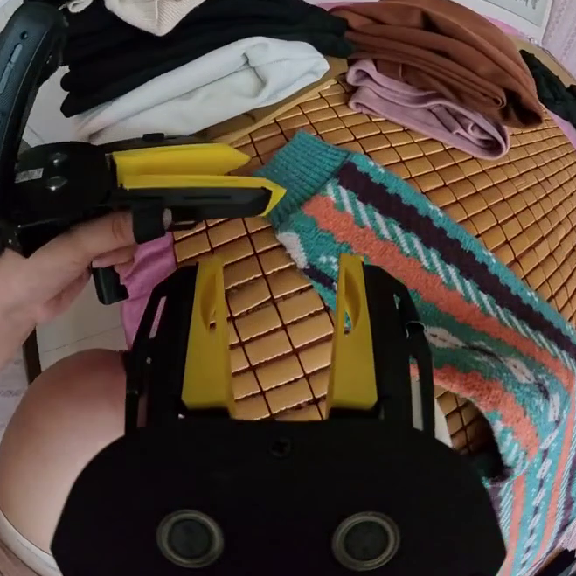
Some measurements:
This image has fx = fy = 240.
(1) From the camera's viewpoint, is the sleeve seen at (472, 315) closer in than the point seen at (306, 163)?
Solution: yes
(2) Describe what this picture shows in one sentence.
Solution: Two black grippers, one gripped by a hand, are held over a tiled mat with a patterned knit garment on it and folded clothes stacked behind.
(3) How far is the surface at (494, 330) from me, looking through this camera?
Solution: Close to 8 inches.
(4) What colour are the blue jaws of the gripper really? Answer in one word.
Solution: Yellow
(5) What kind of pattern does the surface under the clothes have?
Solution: A grid of tan tiles
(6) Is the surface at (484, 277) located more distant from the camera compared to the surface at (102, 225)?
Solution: yes
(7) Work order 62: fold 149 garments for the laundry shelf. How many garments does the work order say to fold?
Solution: The work order says to fold 149 garments.
